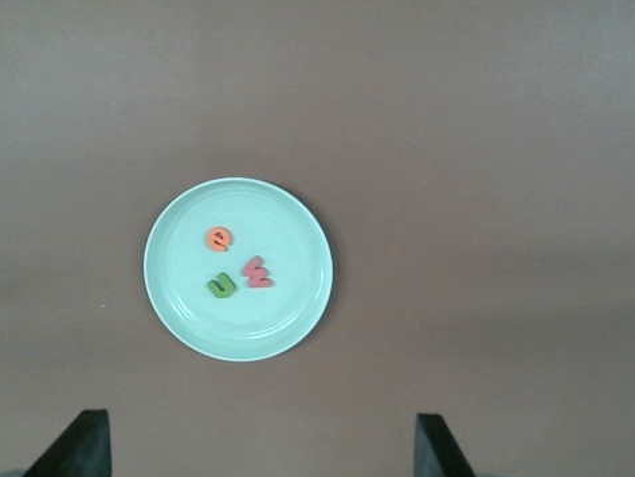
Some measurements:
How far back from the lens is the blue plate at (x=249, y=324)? 57.7 cm
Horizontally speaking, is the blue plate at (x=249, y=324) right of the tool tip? no
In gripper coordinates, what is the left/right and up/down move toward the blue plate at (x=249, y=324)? left 4.3 cm, down 8.6 cm
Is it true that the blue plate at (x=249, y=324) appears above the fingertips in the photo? yes
